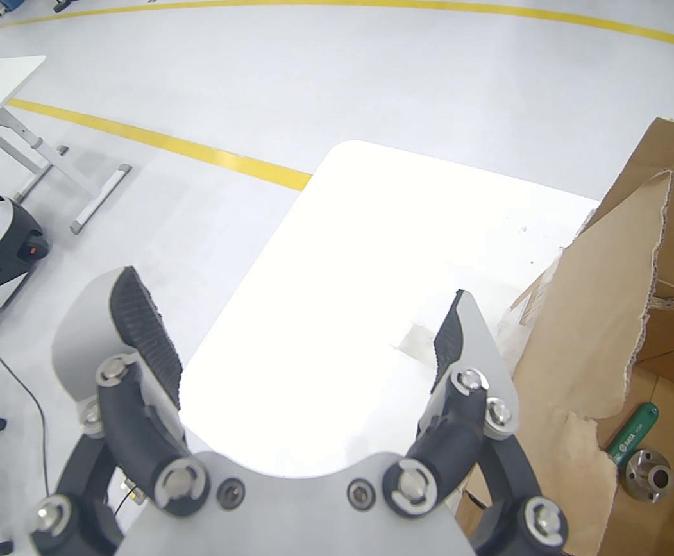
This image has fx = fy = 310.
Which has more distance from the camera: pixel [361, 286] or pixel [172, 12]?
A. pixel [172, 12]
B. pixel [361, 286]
A
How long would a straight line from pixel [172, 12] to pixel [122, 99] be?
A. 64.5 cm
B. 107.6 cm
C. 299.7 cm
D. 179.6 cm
B
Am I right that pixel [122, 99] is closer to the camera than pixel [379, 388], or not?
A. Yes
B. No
B
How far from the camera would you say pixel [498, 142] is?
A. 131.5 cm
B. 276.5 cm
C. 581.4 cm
A
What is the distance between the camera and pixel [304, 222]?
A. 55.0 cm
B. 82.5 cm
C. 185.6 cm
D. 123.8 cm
A
